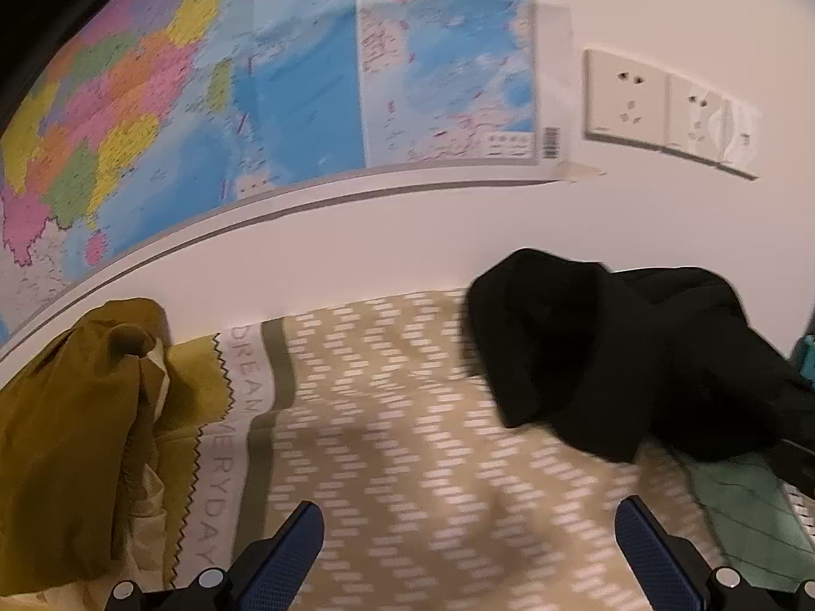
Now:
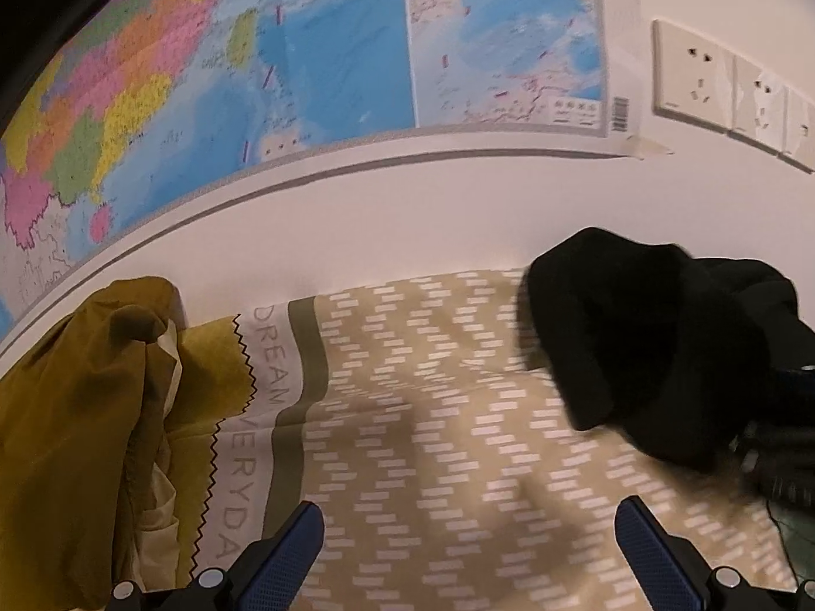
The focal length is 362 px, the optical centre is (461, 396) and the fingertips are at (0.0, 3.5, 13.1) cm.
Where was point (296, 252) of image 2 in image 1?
[267, 279]
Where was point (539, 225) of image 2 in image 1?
[477, 249]
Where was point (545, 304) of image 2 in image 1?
[483, 320]
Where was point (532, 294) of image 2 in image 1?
[472, 311]
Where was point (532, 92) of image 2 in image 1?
[468, 129]
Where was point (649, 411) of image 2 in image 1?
[568, 409]
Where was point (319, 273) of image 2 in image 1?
[287, 297]
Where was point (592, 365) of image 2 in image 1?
[520, 371]
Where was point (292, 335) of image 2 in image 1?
[264, 351]
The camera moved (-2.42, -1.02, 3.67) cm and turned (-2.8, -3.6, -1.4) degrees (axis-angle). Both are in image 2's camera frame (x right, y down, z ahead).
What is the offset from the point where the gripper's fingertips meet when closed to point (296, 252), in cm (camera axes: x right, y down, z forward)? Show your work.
Same point in image 1: (267, 279)
Lens distortion: too large to triangulate
Depth by eye: about 24.4 cm
Right of the camera: about -12.8 cm
Down from the camera: about -11.1 cm
Offset = (right, down, depth) - fingertips = (-12.8, -11.1, 24.4) - (0.0, 3.5, 13.1) = (-12.8, -14.6, 11.3) cm
Would the fingertips close on that exact spot? no
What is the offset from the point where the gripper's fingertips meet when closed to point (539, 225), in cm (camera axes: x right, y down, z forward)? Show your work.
Same point in image 1: (477, 249)
Lens distortion: too large to triangulate
Depth by eye: about 25.8 cm
Right of the camera: about 6.2 cm
Down from the camera: about -13.4 cm
Offset = (right, down, depth) - fingertips = (6.2, -13.4, 25.8) - (0.0, 3.5, 13.1) = (6.2, -16.9, 12.7) cm
Would the fingertips close on that exact spot? no
